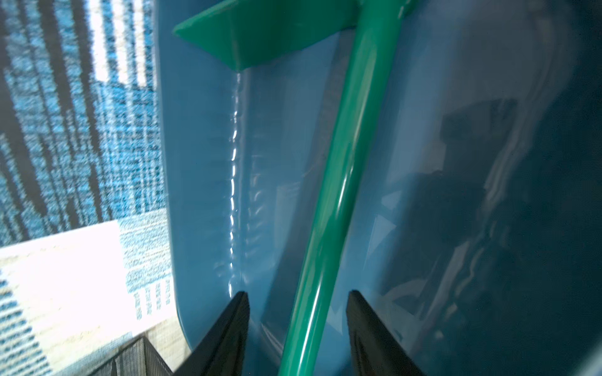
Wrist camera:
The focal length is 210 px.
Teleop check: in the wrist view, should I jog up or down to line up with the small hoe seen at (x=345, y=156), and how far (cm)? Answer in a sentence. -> I'd say 5.2 cm up.
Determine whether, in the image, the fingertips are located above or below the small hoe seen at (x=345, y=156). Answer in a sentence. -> The fingertips appear below the small hoe seen at (x=345, y=156) in the image.
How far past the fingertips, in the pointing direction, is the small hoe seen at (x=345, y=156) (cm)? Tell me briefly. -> About 4.1 cm along the axis.
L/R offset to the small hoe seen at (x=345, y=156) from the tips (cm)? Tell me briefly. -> Maybe 2.4 cm to the right.
